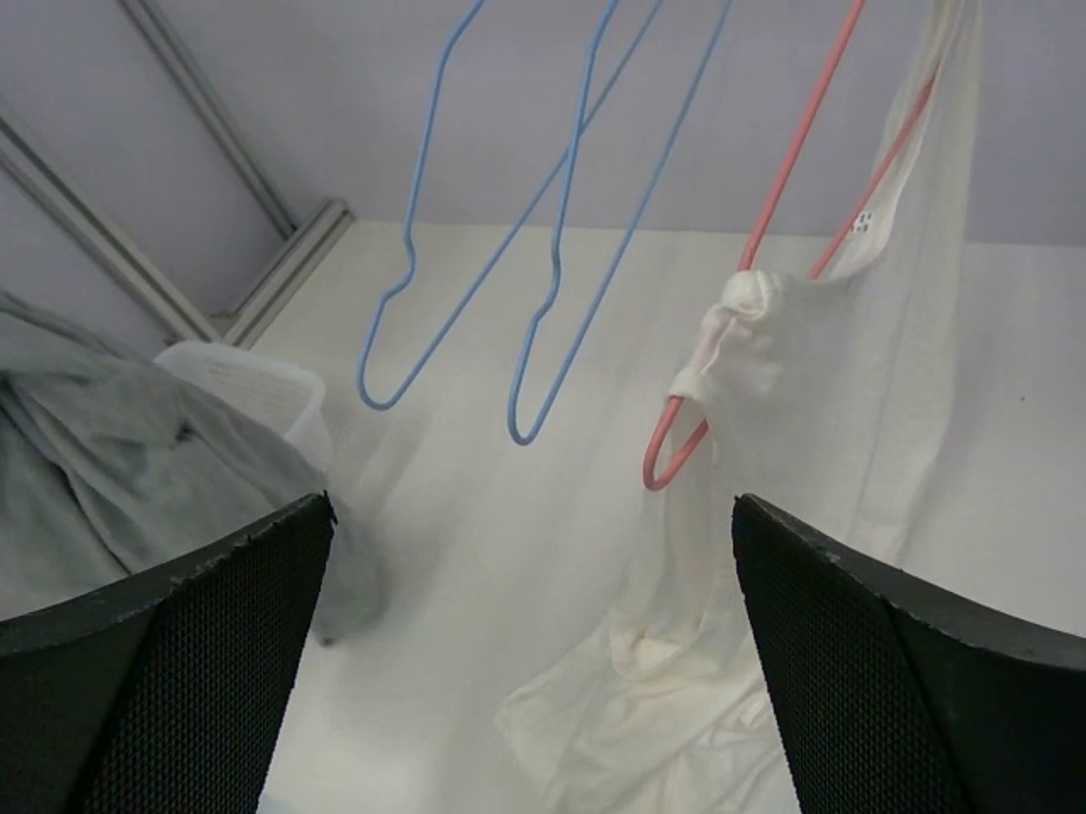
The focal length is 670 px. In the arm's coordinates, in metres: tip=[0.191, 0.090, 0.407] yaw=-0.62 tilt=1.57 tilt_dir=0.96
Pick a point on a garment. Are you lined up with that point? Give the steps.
Garment: pixel (642, 708)
Going straight down, the gripper lands at: (681, 809)
Offset right in the picture ≈ -0.014 m
Offset up in the picture ≈ 0.053 m
Picture right, in the arm's axes = (cos(yaw), sin(yaw)) = (cos(-0.62), sin(-0.62)) = (0.814, -0.581)
Picture up, in the arm's axes = (-sin(yaw), cos(yaw)) = (0.581, 0.814)
Move = offset right × picture right + offset up × picture up = -0.014 × (0.814, -0.581) + 0.053 × (0.581, 0.814) = (0.019, 0.051) m
New position = tip + move = (0.191, 0.090) + (0.019, 0.051) = (0.210, 0.141) m
Distance to move = √(0.019² + 0.051²) = 0.054 m
Lined up (within 0.02 m)? 0.054 ≥ 0.02, so no
